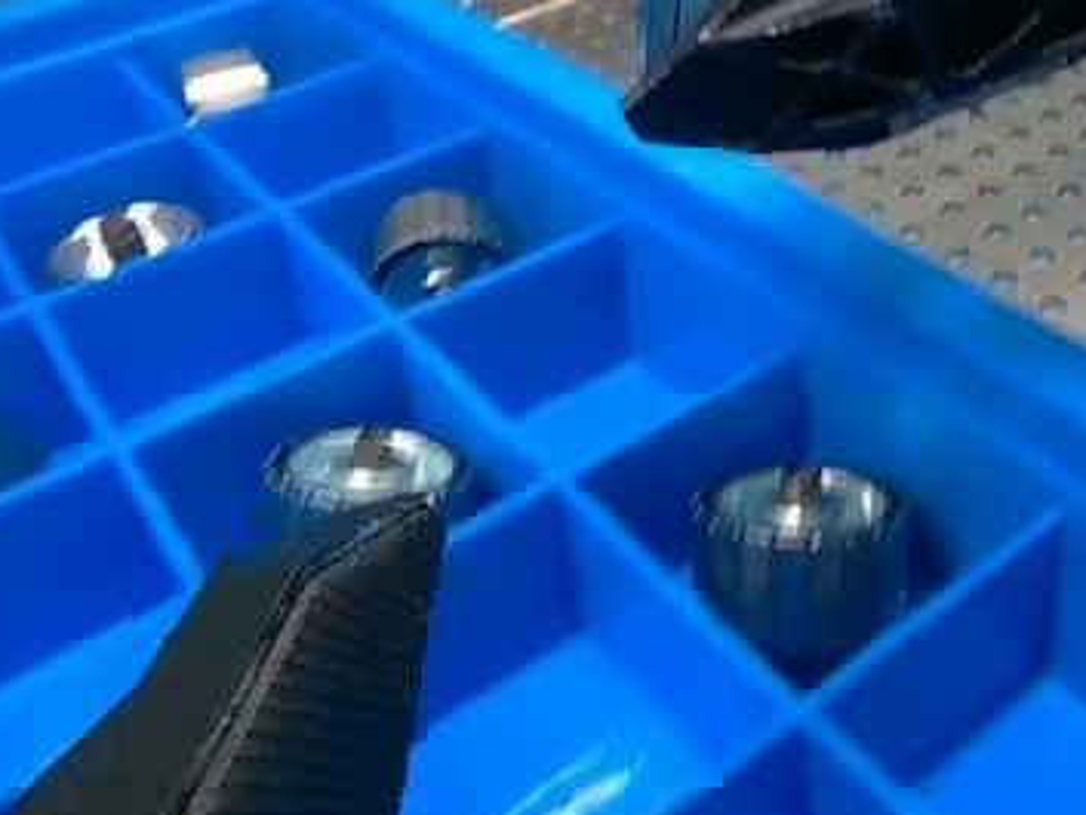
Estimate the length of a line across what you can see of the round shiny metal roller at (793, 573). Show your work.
True size ~ 3.4 cm
Edge pixels: (696, 573), (909, 573)
Size in the image = 909 - 696 = 213 px
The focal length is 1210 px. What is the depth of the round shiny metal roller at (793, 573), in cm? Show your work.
Distance = focal length * true size / size in the image = 1210 * 3.4 / 213 = 19.3 cm
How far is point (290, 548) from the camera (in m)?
0.086
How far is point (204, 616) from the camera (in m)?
0.078
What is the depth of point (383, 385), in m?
0.225
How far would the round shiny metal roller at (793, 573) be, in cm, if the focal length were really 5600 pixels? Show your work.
Distance = focal length * true size / size in the image = 5600 * 3.4 / 213 = 89.4 cm
